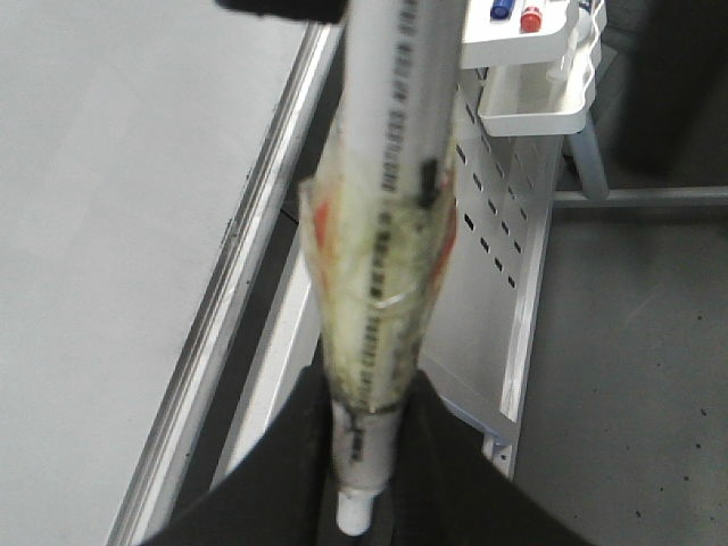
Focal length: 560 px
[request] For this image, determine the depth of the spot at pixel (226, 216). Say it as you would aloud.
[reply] twenty-two centimetres
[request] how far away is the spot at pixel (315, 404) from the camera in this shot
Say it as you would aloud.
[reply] nine centimetres
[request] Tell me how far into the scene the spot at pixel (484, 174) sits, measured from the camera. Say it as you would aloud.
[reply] fifty centimetres
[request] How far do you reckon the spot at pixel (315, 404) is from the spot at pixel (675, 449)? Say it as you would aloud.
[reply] ninety centimetres
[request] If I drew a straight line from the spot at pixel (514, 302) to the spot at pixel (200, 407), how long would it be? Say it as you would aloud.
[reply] forty-six centimetres
